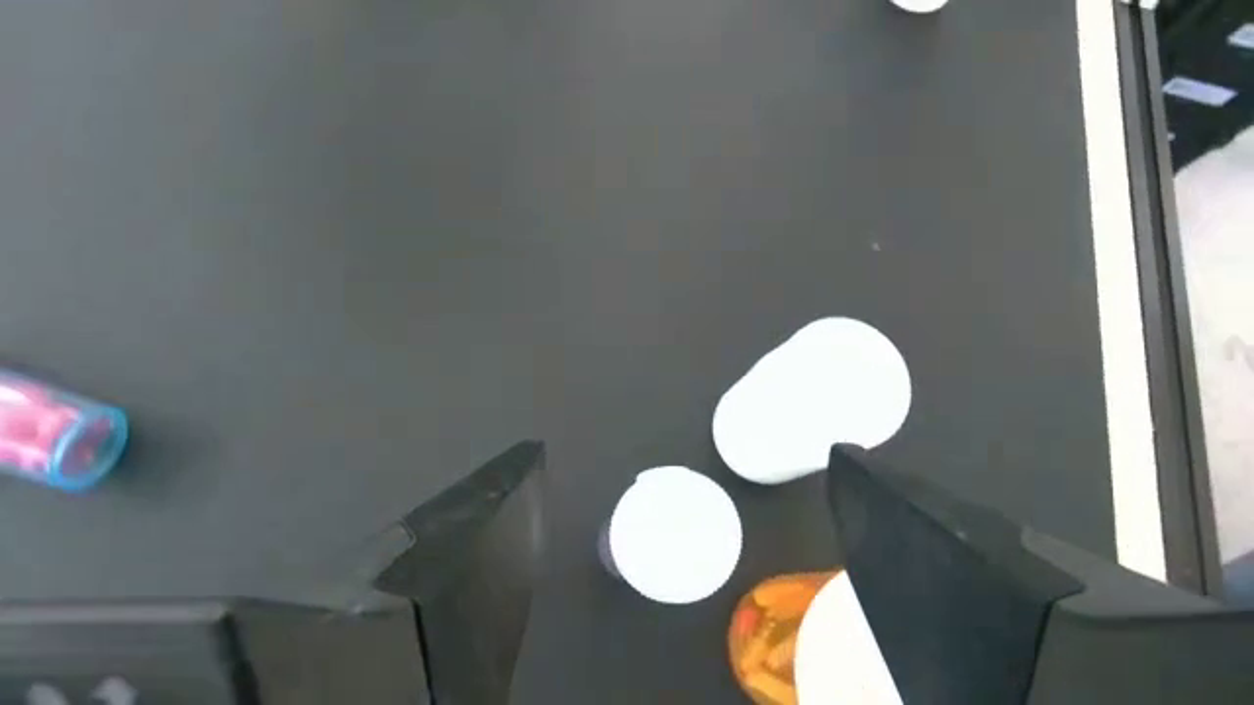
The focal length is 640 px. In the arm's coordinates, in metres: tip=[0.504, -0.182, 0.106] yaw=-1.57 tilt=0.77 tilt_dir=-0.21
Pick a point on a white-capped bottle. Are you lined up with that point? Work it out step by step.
White-capped bottle: pixel (675, 533)
Spot straight below the gripper: (658, 495)
Offset right in the picture ~ 0.003 m
Offset up in the picture ~ -0.007 m
Picture right, in the arm's axes = (cos(yaw), sin(yaw)) = (cos(-1.57), sin(-1.57)) = (0.001, -1.000)
Picture up, in the arm's axes = (-sin(yaw), cos(yaw)) = (1.000, 0.001)
Move = offset right * picture right + offset up * picture up = 0.003 * (0.001, -1.000) + (-0.007) * (1.000, 0.001) = (-0.007, -0.003) m
Goal = tip + move = (0.504, -0.182) + (-0.007, -0.003) = (0.497, -0.185) m
Length of the move = sqrt((-0.007)**2 + (-0.003)**2) = 0.008 m
Lined up (within 0.02 m)? 0.008 < 0.02, so yes
